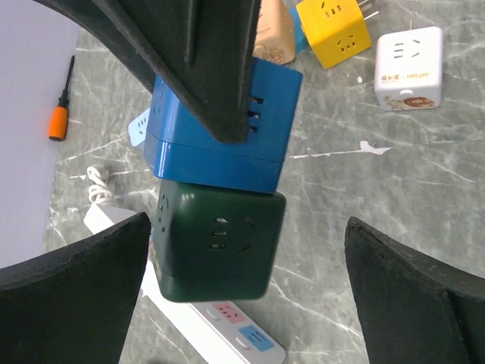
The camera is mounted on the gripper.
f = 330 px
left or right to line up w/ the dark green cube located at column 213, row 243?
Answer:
left
